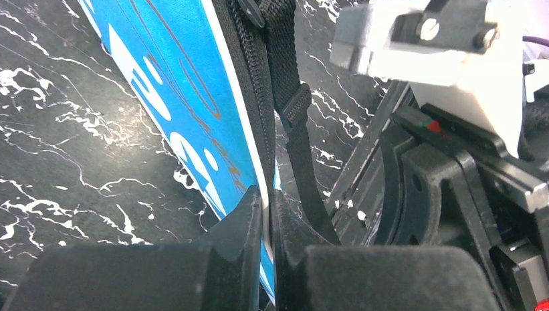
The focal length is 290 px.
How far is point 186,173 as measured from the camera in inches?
13.66

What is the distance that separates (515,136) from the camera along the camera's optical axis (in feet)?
0.33

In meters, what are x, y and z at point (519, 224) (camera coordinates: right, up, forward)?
(0.096, -0.027, 0.113)

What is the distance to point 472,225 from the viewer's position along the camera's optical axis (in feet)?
0.37

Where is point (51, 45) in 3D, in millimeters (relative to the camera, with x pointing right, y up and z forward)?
(-228, 113, 291)

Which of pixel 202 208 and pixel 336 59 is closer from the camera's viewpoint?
pixel 336 59

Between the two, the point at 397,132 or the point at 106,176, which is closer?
the point at 397,132

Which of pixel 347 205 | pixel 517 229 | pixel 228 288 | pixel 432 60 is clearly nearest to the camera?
pixel 228 288

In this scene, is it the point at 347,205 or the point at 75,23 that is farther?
the point at 347,205

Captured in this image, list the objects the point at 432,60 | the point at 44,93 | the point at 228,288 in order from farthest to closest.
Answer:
1. the point at 44,93
2. the point at 432,60
3. the point at 228,288

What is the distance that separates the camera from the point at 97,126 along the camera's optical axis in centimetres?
30.9

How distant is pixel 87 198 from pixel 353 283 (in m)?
0.35

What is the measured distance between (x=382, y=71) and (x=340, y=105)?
34.1 centimetres

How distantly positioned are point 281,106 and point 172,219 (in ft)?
0.84

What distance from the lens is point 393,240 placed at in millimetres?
149

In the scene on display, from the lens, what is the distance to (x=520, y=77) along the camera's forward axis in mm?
95

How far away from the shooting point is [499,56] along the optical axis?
3.67 inches

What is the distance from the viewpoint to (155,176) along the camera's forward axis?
1.094ft

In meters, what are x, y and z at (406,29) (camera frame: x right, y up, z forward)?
(0.041, 0.039, 0.091)

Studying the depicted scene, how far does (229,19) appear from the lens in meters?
0.10

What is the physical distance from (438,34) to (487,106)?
3.2 centimetres

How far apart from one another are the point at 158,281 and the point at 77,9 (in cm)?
37.0

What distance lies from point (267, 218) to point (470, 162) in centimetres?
7.9
